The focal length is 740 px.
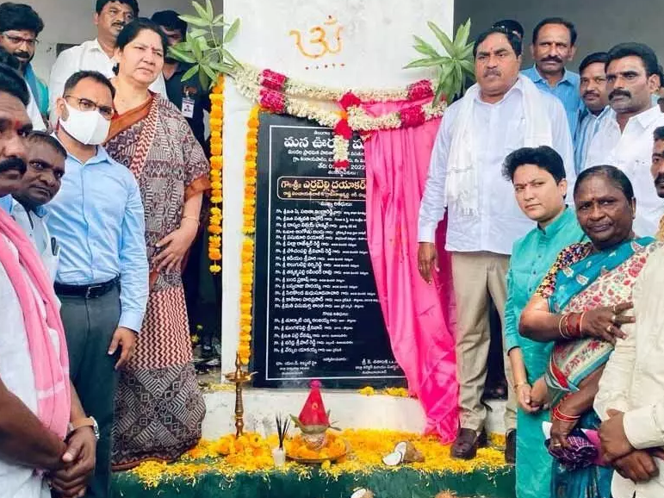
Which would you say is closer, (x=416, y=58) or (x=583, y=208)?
(x=583, y=208)

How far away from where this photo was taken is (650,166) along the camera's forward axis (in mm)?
3683

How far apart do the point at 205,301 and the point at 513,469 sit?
8.89 ft

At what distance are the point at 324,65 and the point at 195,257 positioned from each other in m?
1.57

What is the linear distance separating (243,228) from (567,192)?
200 cm

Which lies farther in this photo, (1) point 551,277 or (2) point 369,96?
(2) point 369,96

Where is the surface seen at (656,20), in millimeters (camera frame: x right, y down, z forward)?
(3143, -2214, 7057)

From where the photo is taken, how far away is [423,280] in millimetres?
4582

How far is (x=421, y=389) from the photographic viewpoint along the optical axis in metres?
4.52

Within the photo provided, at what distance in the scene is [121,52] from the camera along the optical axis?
4087 mm

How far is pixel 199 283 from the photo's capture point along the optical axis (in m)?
5.26

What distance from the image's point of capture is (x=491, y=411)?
4.40 meters

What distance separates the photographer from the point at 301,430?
413cm

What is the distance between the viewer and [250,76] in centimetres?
463

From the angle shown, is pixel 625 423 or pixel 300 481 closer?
pixel 625 423

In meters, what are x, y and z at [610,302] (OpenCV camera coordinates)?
(0.98, 0.19, 2.57)

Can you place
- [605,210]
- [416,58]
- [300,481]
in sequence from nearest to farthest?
1. [605,210]
2. [300,481]
3. [416,58]

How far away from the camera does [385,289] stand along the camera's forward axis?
4.67 metres

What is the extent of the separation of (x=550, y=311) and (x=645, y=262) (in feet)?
1.42

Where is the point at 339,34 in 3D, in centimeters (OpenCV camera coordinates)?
(5, -138, 472)

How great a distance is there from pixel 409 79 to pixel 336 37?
54 centimetres

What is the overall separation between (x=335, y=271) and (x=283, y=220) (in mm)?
463

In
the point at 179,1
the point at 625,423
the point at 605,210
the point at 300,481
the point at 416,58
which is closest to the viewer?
the point at 625,423
